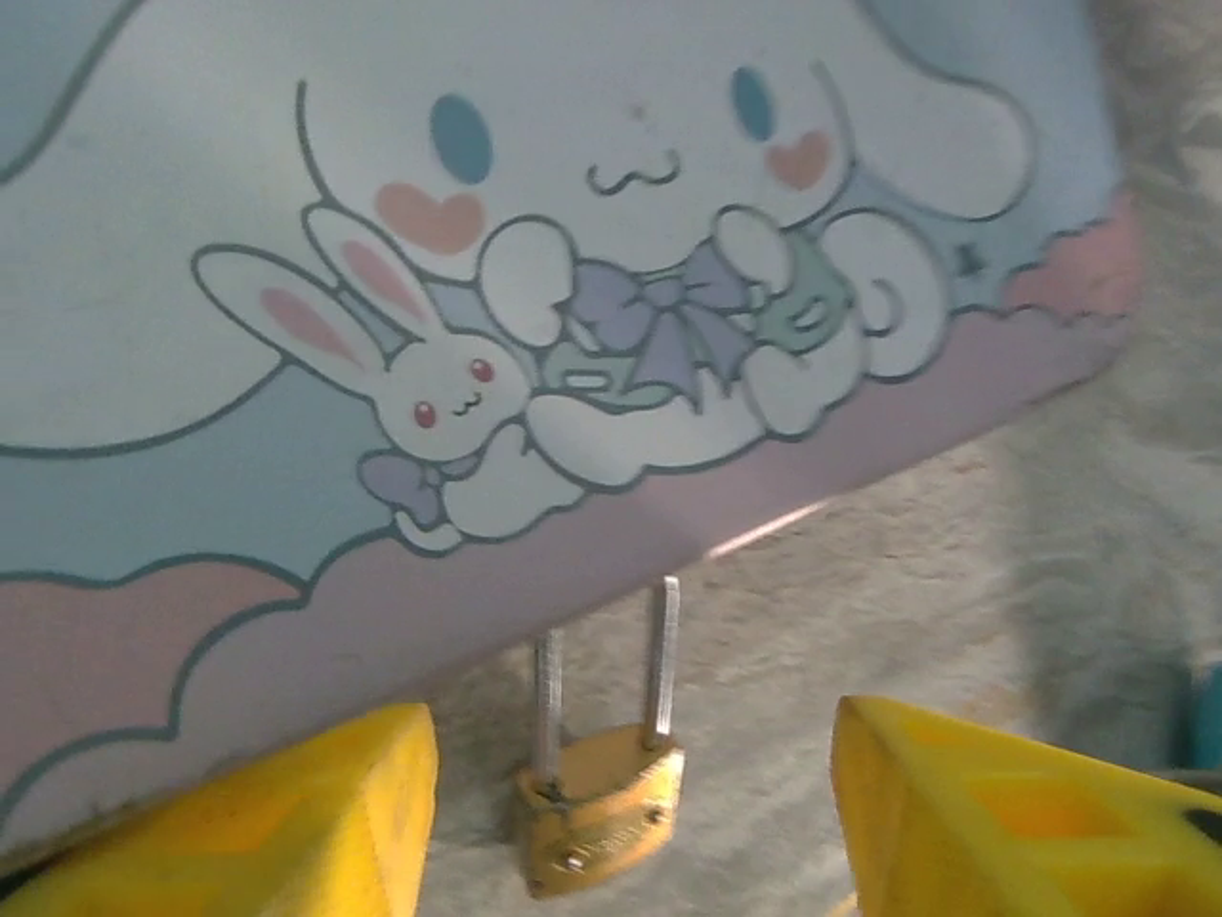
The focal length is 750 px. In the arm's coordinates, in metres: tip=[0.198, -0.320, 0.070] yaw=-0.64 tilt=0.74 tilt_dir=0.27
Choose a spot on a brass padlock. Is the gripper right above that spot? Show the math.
Brass padlock: pixel (596, 797)
Going straight down, the gripper lands at: (480, 669)
Offset right in the picture ≈ 0.014 m
Offset up in the picture ≈ -0.019 m
Picture right, in the arm's axes = (cos(yaw), sin(yaw)) = (cos(-0.64), sin(-0.64)) = (0.802, -0.597)
Picture up, in the arm's axes = (-sin(yaw), cos(yaw)) = (0.597, 0.802)
Move = offset right * picture right + offset up * picture up = 0.014 * (0.802, -0.597) + (-0.019) * (0.597, 0.802) = (0.000, -0.024) m
Target = tip + move = (0.198, -0.320) + (0.000, -0.024) = (0.198, -0.344) m
Length of the move = sqrt(0.000^2 + (-0.024)^2) = 0.024 m
Lined up (within 0.02 m)? 0.024 >= 0.02, so no
